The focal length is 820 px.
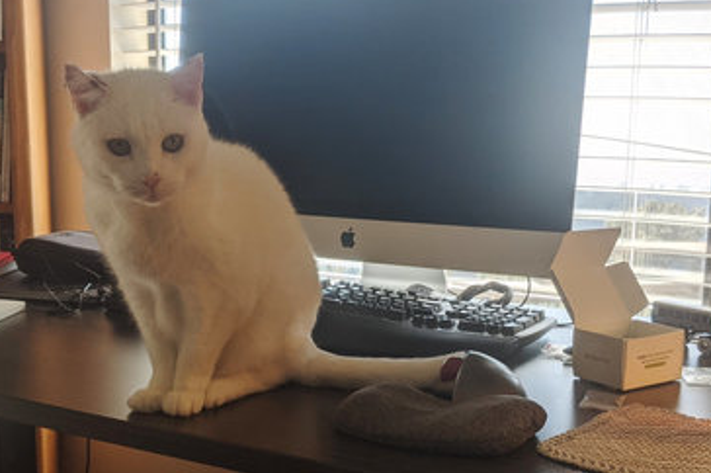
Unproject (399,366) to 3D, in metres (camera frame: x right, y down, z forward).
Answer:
(0.04, 0.13, 0.80)

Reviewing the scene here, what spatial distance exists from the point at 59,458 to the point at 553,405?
4.62 feet

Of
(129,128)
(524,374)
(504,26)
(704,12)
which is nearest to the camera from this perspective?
(129,128)

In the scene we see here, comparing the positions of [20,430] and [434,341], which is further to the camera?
[20,430]

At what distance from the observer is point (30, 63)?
5.40 ft

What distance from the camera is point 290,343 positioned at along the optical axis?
0.82 m

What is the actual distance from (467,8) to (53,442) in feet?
4.21

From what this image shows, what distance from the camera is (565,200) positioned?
100 centimetres

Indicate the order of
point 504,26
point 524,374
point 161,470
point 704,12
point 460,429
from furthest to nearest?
1. point 161,470
2. point 704,12
3. point 504,26
4. point 524,374
5. point 460,429

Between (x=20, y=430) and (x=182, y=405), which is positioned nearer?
(x=182, y=405)

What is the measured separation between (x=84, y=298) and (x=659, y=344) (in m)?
0.79

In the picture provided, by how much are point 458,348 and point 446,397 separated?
0.12m

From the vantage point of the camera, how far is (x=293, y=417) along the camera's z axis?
72 cm

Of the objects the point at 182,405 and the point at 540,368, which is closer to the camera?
the point at 182,405

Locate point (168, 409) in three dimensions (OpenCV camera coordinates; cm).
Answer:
(-16, 15, 72)

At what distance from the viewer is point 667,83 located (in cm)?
133

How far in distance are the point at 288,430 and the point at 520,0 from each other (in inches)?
24.7

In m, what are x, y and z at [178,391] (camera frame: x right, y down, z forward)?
(-0.16, 0.14, 0.73)

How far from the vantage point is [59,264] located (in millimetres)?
1227

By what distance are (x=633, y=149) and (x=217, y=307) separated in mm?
857

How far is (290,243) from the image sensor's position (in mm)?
856

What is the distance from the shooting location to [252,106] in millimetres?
1221

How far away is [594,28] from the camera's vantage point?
138cm
